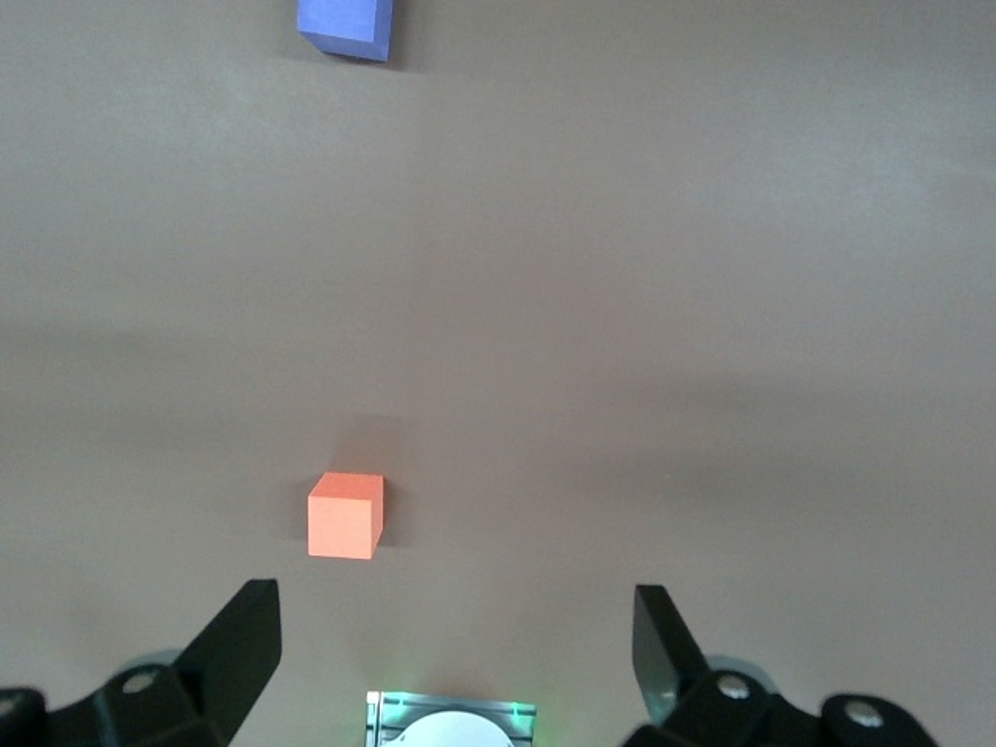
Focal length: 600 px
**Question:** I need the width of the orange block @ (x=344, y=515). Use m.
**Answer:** About 0.073 meters

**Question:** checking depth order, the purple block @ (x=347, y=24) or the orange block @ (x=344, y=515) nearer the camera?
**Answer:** The purple block

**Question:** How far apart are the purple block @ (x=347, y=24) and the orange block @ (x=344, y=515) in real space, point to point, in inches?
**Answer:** About 16.4 inches

